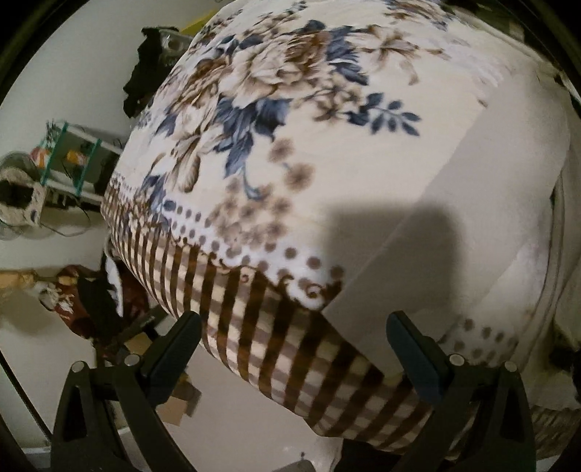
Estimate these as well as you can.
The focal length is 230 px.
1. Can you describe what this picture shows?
Two black gripper fingers are held over a bed with a floral and checked cover and a plain grey-beige cloth lying on it, with a pale floor and assorted clutter to the left.
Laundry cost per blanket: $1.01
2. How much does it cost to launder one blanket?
$1.01
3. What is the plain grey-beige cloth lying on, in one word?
Bed
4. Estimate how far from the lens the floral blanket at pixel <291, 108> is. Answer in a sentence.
It's about 19.5 centimeters away.
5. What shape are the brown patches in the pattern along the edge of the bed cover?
Small squares
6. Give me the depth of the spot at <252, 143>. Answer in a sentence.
It's roughly 20.2 centimeters from the lens.
